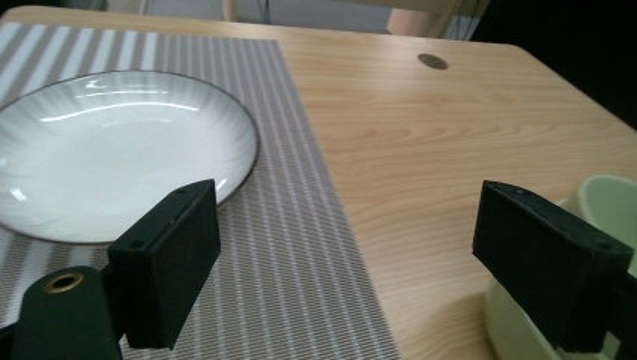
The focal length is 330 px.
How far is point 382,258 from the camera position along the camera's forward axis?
0.794ft

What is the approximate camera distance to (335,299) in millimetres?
213

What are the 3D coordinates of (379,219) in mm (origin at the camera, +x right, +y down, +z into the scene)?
(50, 32, 267)

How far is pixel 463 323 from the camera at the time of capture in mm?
219

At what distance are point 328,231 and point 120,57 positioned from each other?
29.9 centimetres

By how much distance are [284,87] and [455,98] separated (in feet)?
0.763

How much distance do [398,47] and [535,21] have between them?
1099 mm

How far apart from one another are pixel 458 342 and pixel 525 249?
0.169m

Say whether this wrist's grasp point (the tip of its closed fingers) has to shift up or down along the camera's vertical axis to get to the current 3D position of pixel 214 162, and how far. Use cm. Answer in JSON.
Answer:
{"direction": "up", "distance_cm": 2.2}

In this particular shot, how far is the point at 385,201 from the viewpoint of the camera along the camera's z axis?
28.2 cm

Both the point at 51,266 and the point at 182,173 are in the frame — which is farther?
the point at 182,173

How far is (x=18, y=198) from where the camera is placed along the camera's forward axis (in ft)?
0.666

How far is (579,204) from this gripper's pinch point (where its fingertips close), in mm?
116

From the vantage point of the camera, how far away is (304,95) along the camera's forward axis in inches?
14.59

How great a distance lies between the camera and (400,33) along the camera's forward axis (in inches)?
88.33

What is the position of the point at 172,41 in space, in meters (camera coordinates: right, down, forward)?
(-0.178, -0.170, 0.394)

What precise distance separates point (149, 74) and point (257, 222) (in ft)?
0.571

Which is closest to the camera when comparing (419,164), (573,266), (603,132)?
(573,266)

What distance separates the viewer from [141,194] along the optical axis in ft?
0.765

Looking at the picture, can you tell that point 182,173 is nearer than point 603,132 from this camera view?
Yes

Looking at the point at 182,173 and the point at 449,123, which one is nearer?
the point at 182,173

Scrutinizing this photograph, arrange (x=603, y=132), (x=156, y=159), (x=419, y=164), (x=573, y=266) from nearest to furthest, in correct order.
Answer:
(x=573, y=266) → (x=156, y=159) → (x=419, y=164) → (x=603, y=132)

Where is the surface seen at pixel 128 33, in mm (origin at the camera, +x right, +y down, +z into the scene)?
(-228, -176, 388)

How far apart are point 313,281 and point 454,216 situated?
145 millimetres

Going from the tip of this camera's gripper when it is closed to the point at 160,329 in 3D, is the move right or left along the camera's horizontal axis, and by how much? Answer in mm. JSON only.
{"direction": "left", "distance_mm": 41}

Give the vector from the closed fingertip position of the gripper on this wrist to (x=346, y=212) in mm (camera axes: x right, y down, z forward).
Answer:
(13, 19, 152)

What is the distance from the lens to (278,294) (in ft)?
0.681
